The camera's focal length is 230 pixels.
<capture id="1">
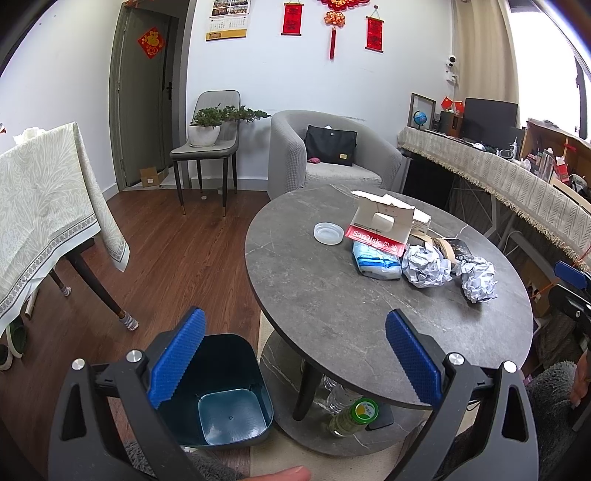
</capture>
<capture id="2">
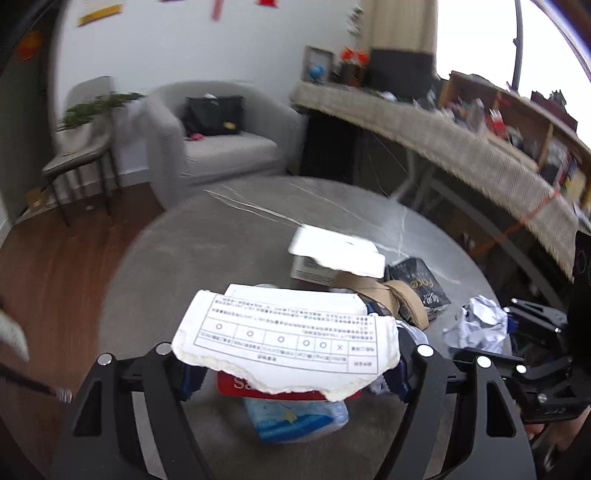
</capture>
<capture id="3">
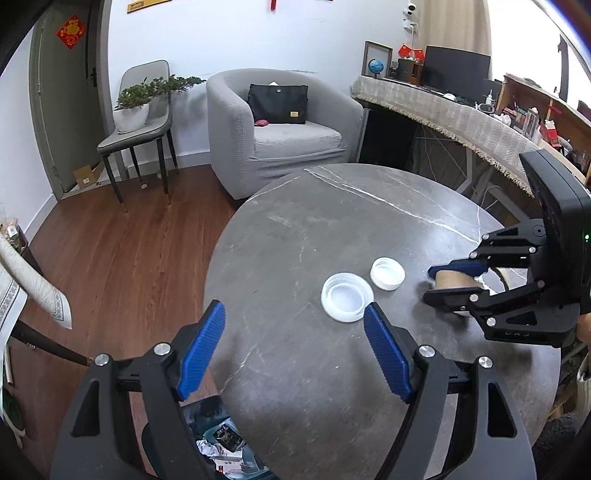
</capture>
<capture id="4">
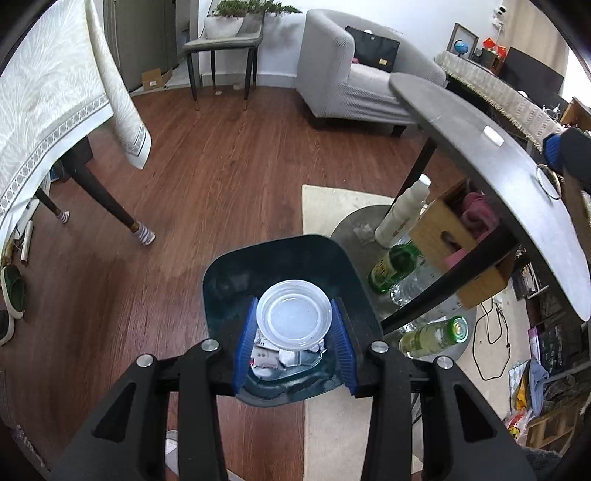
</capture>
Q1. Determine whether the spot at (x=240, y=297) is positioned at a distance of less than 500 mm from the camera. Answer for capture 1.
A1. No

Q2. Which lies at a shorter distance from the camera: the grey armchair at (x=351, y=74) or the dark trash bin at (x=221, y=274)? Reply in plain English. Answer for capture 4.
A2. Depth-wise, of the grey armchair at (x=351, y=74) and the dark trash bin at (x=221, y=274), the nearer is the dark trash bin.

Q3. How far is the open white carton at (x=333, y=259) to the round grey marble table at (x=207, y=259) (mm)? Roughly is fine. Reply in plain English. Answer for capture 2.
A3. Straight-line distance, the open white carton at (x=333, y=259) to the round grey marble table at (x=207, y=259): 127 mm.

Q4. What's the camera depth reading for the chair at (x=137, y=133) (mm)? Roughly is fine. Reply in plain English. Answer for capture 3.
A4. Measured from the camera, the chair at (x=137, y=133) is 835 mm away.

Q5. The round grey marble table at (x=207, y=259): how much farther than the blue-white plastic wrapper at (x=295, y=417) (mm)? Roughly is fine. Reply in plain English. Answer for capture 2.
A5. Subtracting the depth of the blue-white plastic wrapper at (x=295, y=417) from that of the round grey marble table at (x=207, y=259) gives 126 mm.

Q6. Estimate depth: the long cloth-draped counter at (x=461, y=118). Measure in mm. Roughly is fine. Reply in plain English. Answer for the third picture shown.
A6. The range from the camera to the long cloth-draped counter at (x=461, y=118) is 663 mm.

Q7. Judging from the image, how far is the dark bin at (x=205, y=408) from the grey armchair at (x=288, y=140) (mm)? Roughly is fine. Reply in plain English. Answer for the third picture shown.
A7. The direct distance between the dark bin at (x=205, y=408) and the grey armchair at (x=288, y=140) works out to 971 mm.

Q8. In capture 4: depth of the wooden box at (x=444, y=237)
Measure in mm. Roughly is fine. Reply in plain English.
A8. Seen from the camera, the wooden box at (x=444, y=237) lies at a depth of 245 mm.

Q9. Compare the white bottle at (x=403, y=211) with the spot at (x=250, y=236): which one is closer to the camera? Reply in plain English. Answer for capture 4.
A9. In the comparison between the white bottle at (x=403, y=211) and the spot at (x=250, y=236), the closer to the camera is the white bottle at (x=403, y=211).

